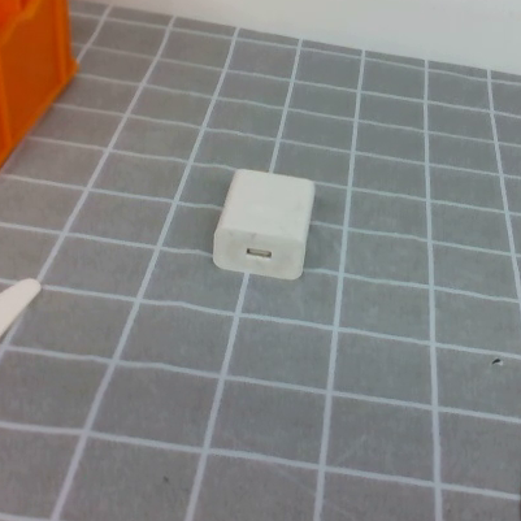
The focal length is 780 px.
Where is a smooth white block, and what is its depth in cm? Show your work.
Position in the image: (263, 224)
Endpoints: (254, 275), (271, 173)
Apparent size = sqrt((271 - 254)^2 + (275 - 173)^2) = 103 px
Actual size ≈ 5.6 cm
Depth = focal length * actual size / apparent size = 780 * 5.6 / 103 = 42.4 cm
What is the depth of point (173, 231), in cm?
42.0
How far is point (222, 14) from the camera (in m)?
0.590
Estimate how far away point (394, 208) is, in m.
0.458
